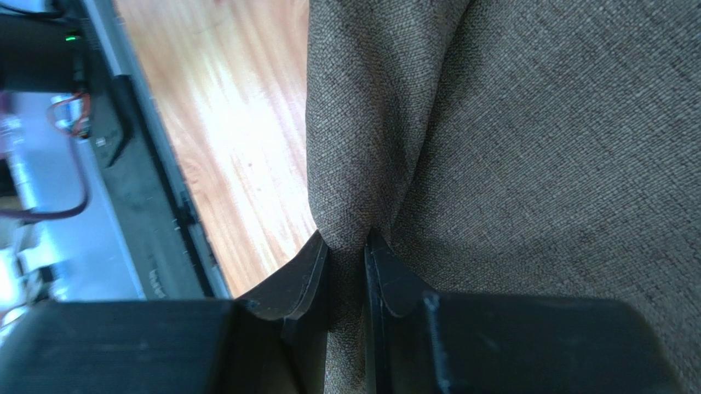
Query: How far in the gripper's pointing direction does the cloth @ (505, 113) lie beyond the fingertips (meters)?
Result: 0.011m.
